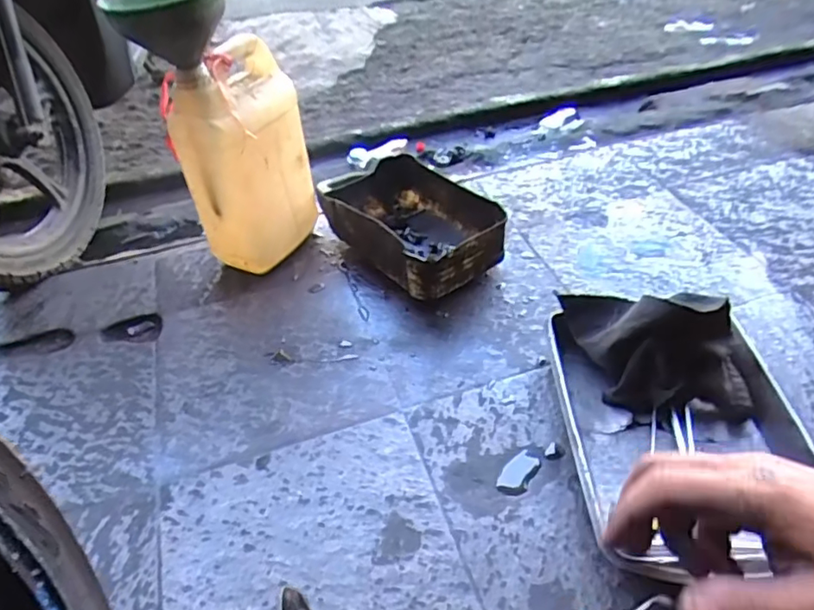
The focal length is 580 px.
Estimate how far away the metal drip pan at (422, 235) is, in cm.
95.7
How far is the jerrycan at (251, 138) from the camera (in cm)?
89.6
